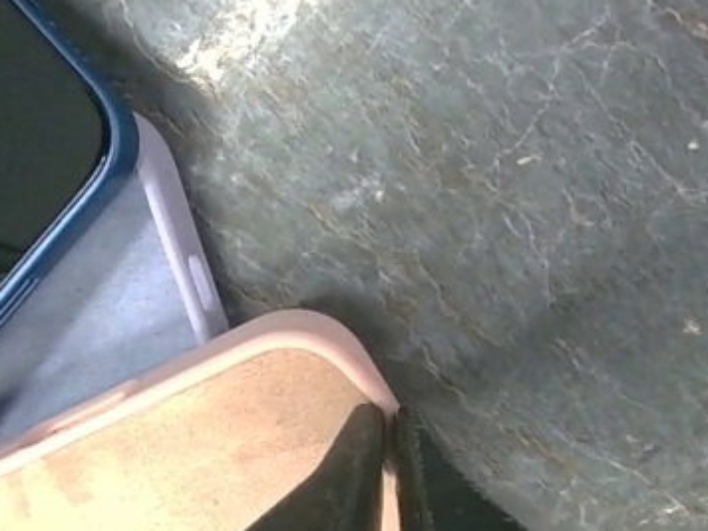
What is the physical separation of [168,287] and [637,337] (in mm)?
91

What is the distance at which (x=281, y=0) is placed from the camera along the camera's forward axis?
0.143 metres

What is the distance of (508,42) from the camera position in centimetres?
13.6

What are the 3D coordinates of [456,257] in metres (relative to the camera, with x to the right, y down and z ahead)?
(0.020, -0.001, 0.148)

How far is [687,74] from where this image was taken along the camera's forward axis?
13.1 cm

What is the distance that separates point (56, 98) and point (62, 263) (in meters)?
0.041

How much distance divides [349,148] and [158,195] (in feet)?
0.119

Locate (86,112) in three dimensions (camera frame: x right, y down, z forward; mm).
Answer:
(-45, -26, 137)

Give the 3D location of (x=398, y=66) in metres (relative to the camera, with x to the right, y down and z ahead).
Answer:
(0.008, -0.035, 0.142)

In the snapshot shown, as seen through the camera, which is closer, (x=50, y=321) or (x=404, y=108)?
(x=404, y=108)

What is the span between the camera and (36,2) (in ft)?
0.504

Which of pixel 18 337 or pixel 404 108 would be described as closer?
pixel 404 108

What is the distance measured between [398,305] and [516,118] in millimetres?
42

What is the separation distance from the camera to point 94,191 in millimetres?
138

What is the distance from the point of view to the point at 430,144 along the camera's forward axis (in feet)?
0.472

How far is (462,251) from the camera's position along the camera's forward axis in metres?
0.148

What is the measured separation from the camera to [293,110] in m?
0.148

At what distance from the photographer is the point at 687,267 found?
0.139 meters

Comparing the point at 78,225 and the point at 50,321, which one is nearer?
the point at 78,225

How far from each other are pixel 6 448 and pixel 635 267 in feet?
0.422

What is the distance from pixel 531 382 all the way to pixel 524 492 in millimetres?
25
